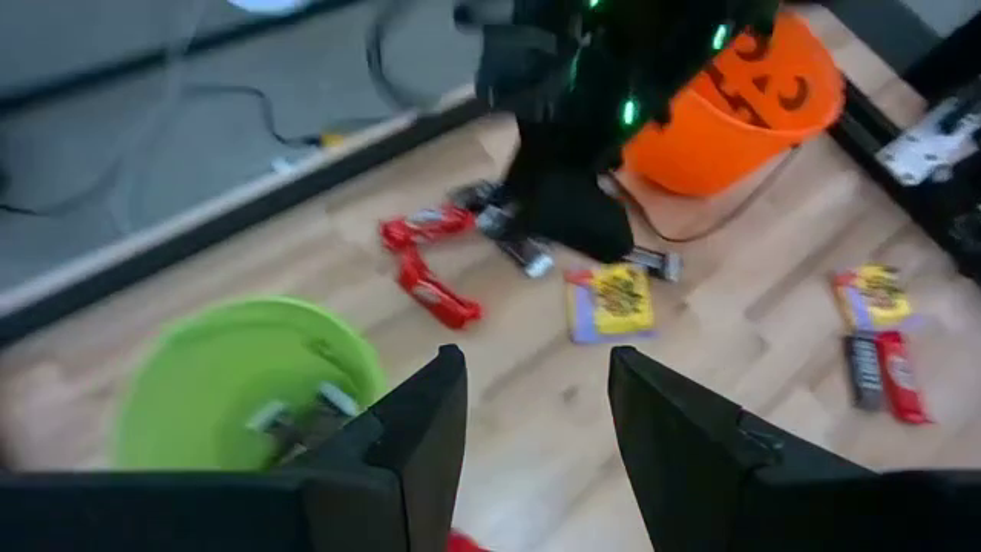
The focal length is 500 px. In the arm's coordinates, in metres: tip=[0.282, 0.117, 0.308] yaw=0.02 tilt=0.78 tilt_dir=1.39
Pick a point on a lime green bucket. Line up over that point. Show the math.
Lime green bucket: pixel (250, 354)
Going straight down, the gripper lands at: (432, 463)
Error right in the picture ≈ -0.136 m
Error up in the picture ≈ 0.068 m
Picture right, in the arm's axes = (cos(yaw), sin(yaw)) = (cos(0.02), sin(0.02)) = (1.000, 0.020)
Picture up, in the arm's axes = (-sin(yaw), cos(yaw)) = (-0.020, 1.000)
Move = error right · picture right + error up · picture up = -0.136 · (1.000, 0.020) + 0.068 · (-0.020, 1.000) = (-0.137, 0.065) m
Goal = tip + move = (0.282, 0.117) + (-0.137, 0.065) = (0.145, 0.182) m
Length of the move = √((-0.137)² + 0.065²) = 0.152 m
Lined up before the move (within 0.02 m)? 0.152 ≥ 0.02, so no
